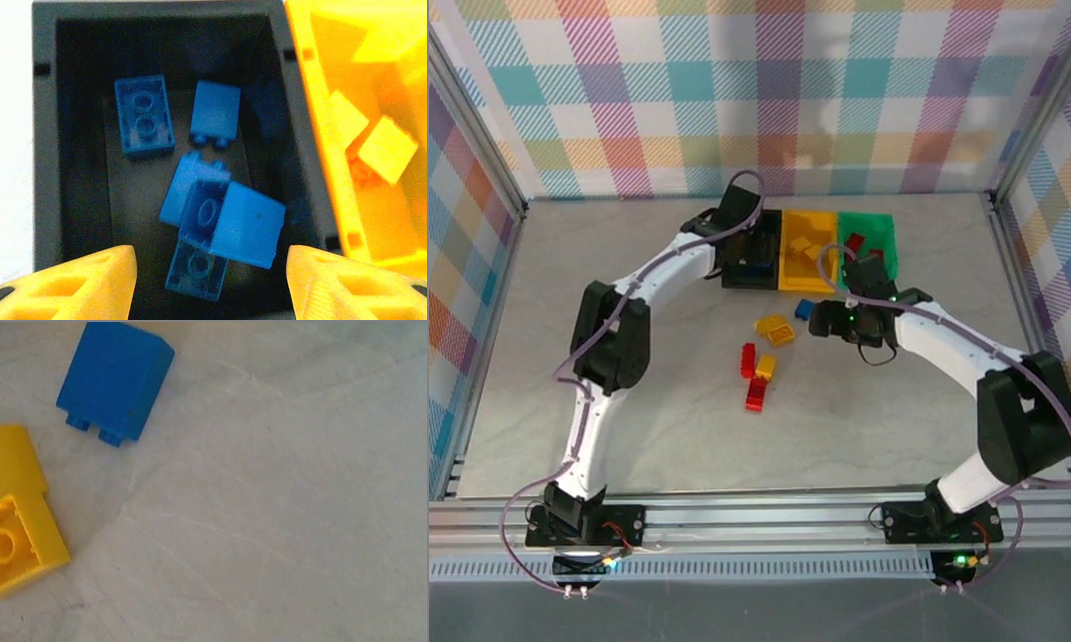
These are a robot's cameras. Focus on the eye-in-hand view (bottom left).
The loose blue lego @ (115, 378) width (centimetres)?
Approximately 3.4 centimetres.
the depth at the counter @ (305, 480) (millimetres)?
Approximately 160 millimetres.
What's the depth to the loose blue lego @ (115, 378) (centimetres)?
Approximately 16.3 centimetres.
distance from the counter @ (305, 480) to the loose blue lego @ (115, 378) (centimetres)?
Approximately 7.9 centimetres.
